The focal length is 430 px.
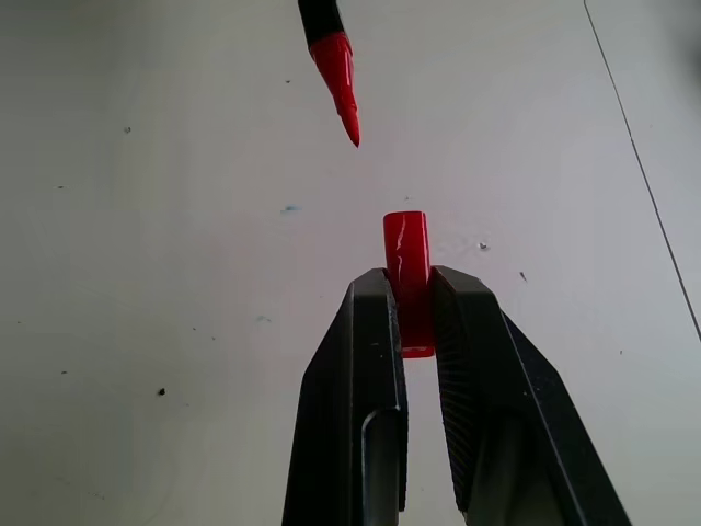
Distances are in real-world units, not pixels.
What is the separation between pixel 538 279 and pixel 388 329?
0.146m

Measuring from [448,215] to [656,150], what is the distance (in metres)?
0.178

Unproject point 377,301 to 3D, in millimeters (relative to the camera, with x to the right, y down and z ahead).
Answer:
(6, 7, 77)

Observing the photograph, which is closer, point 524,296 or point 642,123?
point 524,296

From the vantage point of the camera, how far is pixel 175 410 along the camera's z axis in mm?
121

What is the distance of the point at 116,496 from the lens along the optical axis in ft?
0.364

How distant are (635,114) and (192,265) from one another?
0.940 ft

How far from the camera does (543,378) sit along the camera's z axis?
65 millimetres

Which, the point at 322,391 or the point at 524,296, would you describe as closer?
the point at 322,391

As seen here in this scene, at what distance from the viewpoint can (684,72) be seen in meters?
0.314

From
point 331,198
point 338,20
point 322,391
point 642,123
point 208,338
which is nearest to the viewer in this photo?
point 322,391

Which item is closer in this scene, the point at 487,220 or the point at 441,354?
the point at 441,354

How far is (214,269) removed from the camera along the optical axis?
141mm

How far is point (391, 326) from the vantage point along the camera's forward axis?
0.071 m

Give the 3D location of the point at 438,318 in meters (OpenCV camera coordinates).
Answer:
(0.019, 0.011, 0.089)

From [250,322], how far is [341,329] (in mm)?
72

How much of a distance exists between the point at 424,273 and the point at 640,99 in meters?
0.279

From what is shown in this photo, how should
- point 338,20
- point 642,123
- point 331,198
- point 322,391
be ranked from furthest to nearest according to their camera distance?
point 642,123 > point 331,198 > point 338,20 > point 322,391

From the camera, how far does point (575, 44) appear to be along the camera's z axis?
27.5cm

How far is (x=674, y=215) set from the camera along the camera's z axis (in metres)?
0.250

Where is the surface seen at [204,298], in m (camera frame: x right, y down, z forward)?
(-0.044, 0.011, 0.136)

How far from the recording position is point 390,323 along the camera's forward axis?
0.233ft

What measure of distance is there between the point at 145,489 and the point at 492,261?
15.0 centimetres
